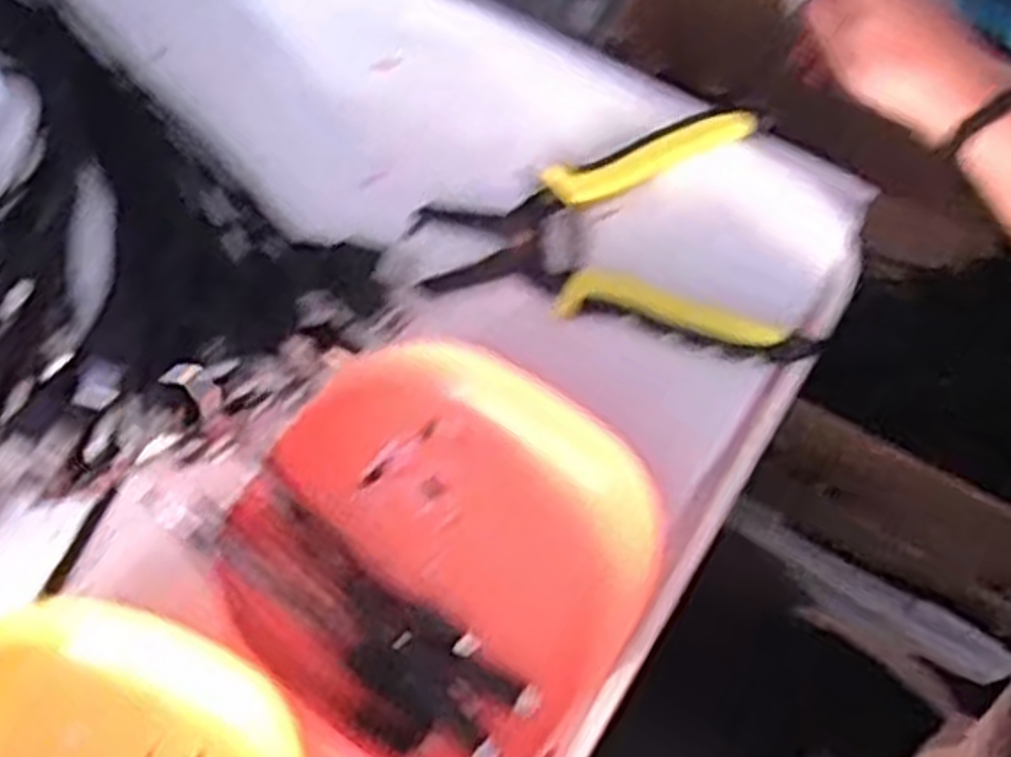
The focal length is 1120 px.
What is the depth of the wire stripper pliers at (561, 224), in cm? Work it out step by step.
Opposite edges: (413, 219), (822, 343)
True size parallel to the image plane: about 18.3 cm
Size in the image = sqrt((822 - 413)^2 + (343 - 219)^2) = 427 px
Depth = focal length * true size / size in the image = 1120 * 18.3 / 427 = 48.0 cm
